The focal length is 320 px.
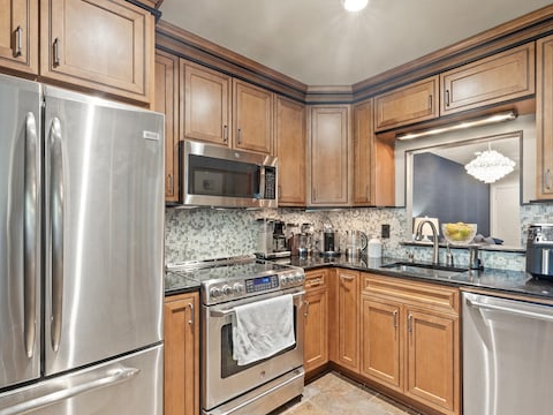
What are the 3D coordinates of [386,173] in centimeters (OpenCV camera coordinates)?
(103, -31, 294)

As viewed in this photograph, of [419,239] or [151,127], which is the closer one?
[151,127]

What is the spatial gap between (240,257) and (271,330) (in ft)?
2.68

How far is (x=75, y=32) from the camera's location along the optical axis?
5.16 feet

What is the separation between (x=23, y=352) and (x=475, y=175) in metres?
2.91

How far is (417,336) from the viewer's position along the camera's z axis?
2068 millimetres

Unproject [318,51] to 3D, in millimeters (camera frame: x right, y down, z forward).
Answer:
(319, -1149, 2402)

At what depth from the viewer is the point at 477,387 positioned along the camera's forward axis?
69.0 inches

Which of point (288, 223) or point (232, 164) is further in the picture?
point (288, 223)

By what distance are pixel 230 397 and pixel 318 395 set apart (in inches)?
30.3

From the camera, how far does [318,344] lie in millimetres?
2583

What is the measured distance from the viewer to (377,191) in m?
2.85

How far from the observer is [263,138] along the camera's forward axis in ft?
8.94

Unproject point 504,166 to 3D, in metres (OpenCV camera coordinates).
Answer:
(1.70, -0.31, 2.29)

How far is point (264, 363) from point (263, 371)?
0.05m

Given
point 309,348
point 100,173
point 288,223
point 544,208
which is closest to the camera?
point 100,173

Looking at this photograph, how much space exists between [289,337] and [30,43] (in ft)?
6.87

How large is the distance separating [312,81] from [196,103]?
1.16 meters

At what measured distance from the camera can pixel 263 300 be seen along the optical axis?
213 cm

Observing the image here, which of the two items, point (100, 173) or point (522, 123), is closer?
point (100, 173)

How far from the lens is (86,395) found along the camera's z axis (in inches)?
55.9

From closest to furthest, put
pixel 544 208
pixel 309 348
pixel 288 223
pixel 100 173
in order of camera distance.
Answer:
pixel 100 173 < pixel 544 208 < pixel 309 348 < pixel 288 223

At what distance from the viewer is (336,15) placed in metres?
1.98
